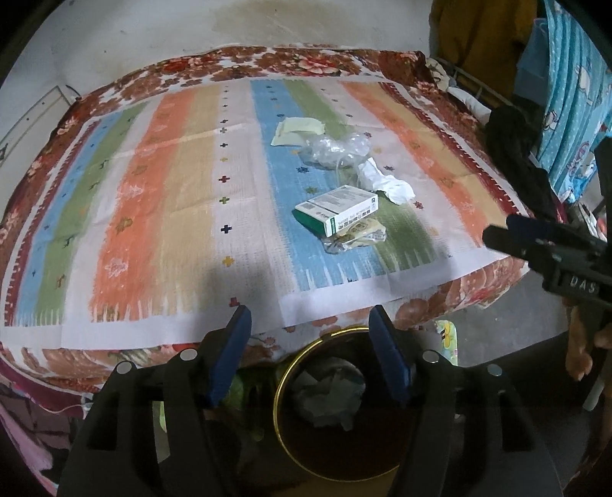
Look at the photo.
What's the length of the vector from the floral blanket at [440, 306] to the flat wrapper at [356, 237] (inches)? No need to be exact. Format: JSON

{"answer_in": 8}

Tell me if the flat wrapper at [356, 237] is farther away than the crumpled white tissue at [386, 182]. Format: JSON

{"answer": false}

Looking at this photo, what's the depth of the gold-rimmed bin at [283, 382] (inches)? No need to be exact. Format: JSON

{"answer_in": 11}

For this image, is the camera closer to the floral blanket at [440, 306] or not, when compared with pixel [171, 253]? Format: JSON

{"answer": false}

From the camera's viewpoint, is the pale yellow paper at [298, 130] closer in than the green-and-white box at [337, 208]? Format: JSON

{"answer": false}

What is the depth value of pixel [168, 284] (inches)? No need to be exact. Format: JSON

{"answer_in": 11}

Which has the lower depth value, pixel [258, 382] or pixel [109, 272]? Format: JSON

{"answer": "pixel [109, 272]"}

